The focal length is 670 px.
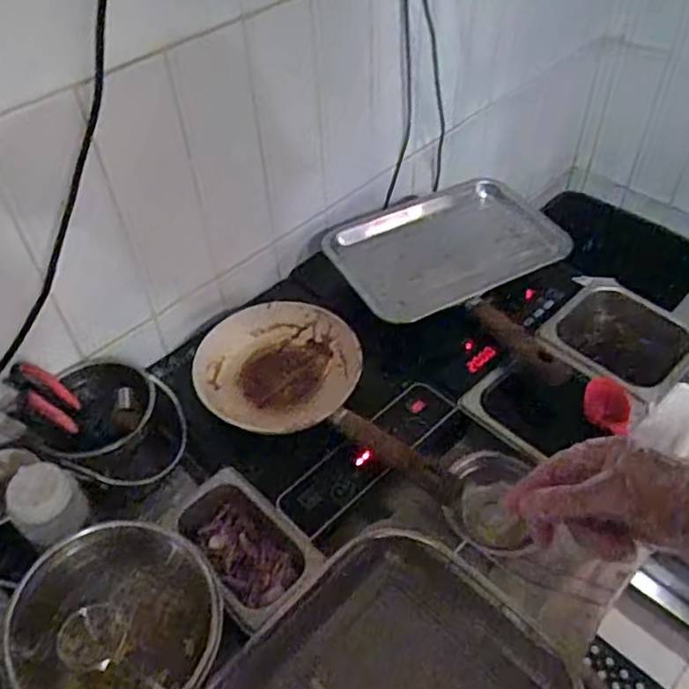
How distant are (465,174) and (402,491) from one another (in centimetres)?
97.9

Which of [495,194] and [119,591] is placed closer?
[119,591]

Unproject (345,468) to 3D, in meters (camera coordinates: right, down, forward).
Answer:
(0.002, 0.144, 0.780)

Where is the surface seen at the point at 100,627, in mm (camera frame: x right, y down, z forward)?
(-237, 275, 649)

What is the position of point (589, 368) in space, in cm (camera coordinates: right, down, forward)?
(31.2, 3.1, 84.9)

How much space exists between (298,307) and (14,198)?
373 mm

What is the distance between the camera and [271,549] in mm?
729

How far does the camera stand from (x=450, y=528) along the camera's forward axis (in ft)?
2.505

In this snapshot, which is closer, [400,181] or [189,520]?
[189,520]

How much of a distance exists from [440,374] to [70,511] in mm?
462

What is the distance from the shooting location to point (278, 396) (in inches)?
33.80

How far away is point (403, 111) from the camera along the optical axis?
1002mm

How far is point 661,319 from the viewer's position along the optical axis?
0.936 m

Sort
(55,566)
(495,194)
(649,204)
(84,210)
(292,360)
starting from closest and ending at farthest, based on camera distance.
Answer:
(55,566), (84,210), (292,360), (495,194), (649,204)

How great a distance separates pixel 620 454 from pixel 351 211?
0.634m

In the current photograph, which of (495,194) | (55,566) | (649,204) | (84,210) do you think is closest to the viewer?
(55,566)

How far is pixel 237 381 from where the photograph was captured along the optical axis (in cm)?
86.6

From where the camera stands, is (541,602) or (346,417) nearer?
(541,602)

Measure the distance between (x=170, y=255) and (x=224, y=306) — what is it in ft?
0.400

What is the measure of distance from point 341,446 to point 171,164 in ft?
1.258

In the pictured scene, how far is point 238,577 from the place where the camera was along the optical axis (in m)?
0.736

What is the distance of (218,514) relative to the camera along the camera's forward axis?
0.755m

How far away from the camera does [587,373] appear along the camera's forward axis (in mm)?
842
